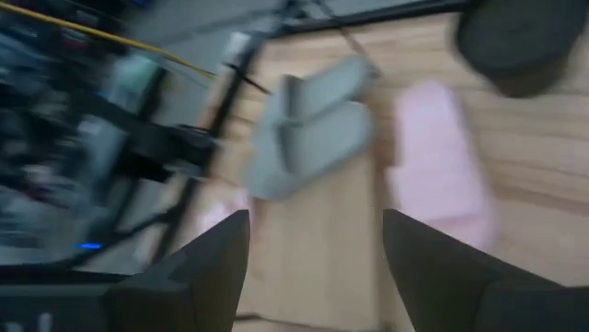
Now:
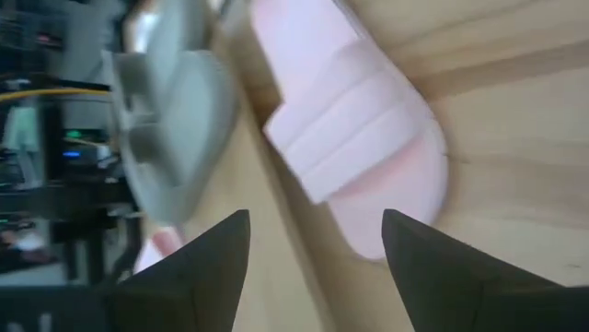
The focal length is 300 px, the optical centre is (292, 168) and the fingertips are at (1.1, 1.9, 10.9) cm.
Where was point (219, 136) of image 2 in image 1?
[346, 159]
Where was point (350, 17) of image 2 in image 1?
[467, 135]
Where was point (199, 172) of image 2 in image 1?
[315, 173]
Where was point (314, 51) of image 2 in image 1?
[436, 141]
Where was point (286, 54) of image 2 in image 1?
[417, 133]
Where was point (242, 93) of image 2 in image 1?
[372, 141]
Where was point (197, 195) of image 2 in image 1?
[301, 186]
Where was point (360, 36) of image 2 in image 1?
[470, 147]
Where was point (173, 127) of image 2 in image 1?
[309, 138]
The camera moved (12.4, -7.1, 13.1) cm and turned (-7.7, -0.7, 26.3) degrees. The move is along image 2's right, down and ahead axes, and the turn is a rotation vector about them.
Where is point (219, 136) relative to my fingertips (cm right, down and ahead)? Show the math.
Same point in image 1: (346, 159)
Lens distortion: small
Without the rotation = (346, 159) rotated by (7.7, 0.7, -26.3) degrees = (332, 95)
Disparity in x = 332 - 219 = 113 px
Pixels from centre = 332 - 292 = 40 px
Depth = (focal length * move right - pixels from centre * move ahead) / disparity = (300 * 12.4 - 40 * 13.1) / 113 = (3720 - 524) / 113 = 3196 / 113 = 28.3 cm
Right of the camera = (x - centre x) * depth / focal length = (219 - 292) * 28.3 / 300 = -6.9 cm
Down from the camera = (y - centre y) * depth / focal length = (136 - 168) * 28.3 / 300 = -3.0 cm
Offset = (right, down, depth) - fingertips = (-6.9, -3.0, 28.3) - (1.1, 1.9, 10.9) = (-8.0, -4.9, 17.4) cm
Between the fingers? no
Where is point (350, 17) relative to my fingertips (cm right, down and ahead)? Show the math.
Same point in image 1: (467, 135)
Lens distortion: small
Without the rotation = (467, 135) rotated by (7.7, 0.7, -26.3) degrees = (436, 15)
Disparity in x = 436 - 350 = 86 px
Pixels from centre = 436 - 292 = 144 px
Depth = (focal length * move right - pixels from centre * move ahead) / disparity = (300 * 12.4 - 144 * 13.1) / 86 = (3720 - 1886.4) / 86 = 1833.6 / 86 = 21.3 cm
Right of the camera = (x - centre x) * depth / focal length = (350 - 292) * 21.3 / 300 = 4.1 cm
Down from the camera = (y - centre y) * depth / focal length = (17 - 168) * 21.3 / 300 = -10.7 cm
Offset = (right, down, depth) - fingertips = (4.1, -10.7, 21.3) - (1.1, 1.9, 10.9) = (3.0, -12.6, 10.4) cm
Between the fingers? no
